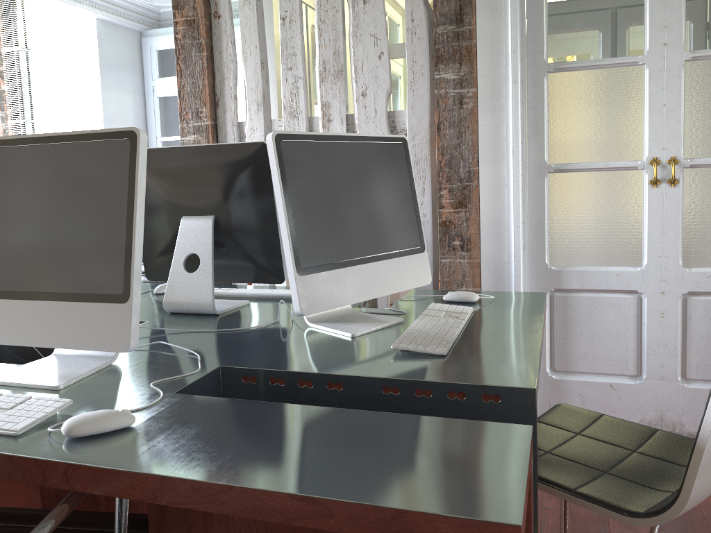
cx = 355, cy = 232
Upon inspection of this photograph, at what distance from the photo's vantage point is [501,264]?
8.58 feet

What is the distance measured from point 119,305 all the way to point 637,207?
209 centimetres

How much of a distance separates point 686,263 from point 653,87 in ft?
2.33

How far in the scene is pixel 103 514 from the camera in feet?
3.88

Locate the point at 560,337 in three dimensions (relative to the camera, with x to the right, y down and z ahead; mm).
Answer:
(876, 451, 2626)

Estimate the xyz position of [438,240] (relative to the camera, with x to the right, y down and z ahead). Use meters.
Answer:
(0.37, 0.04, 2.75)

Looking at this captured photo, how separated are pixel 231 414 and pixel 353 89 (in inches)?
80.7

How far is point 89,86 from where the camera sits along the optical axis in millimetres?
6244

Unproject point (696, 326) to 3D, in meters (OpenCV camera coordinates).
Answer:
(1.36, 0.38, 2.46)

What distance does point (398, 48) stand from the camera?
5045 millimetres

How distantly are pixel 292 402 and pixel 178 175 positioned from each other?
0.85 m

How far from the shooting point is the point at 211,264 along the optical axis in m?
1.74

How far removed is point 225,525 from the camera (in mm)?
1053

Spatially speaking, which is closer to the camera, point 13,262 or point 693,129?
point 13,262

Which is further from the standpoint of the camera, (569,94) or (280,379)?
(569,94)

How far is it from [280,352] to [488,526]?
0.74 m

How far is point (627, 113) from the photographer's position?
8.08 feet

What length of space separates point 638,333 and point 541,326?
1283mm

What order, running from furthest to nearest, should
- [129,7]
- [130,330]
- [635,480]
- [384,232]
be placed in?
1. [129,7]
2. [384,232]
3. [635,480]
4. [130,330]

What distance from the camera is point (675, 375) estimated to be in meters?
2.49

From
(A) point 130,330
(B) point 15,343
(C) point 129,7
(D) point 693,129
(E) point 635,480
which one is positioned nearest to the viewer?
(A) point 130,330

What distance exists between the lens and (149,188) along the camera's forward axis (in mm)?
1833

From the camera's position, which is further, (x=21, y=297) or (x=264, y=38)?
(x=264, y=38)
